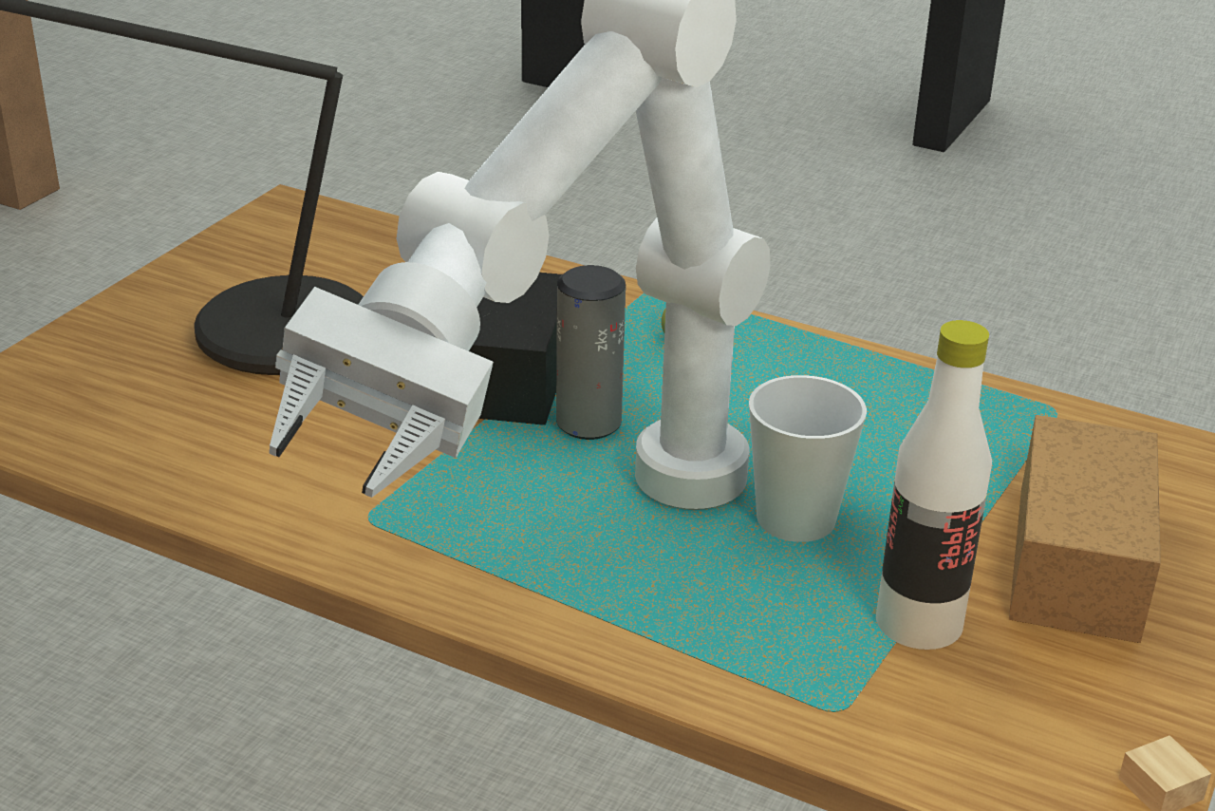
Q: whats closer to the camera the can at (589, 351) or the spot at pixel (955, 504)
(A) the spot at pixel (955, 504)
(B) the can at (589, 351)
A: A
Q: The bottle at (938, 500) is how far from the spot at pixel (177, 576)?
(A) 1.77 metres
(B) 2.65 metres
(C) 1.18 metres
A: A
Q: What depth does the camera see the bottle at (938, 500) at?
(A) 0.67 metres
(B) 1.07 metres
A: B
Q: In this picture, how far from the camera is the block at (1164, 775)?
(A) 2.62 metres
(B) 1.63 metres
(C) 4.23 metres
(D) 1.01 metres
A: D
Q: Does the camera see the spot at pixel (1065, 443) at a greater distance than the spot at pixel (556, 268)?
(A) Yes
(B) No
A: B
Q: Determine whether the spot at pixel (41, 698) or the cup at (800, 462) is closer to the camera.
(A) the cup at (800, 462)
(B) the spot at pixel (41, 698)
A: A
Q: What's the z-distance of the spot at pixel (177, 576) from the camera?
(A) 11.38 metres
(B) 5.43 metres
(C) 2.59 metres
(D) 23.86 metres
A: C
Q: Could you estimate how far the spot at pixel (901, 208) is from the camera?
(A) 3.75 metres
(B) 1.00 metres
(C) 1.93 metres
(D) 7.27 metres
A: A
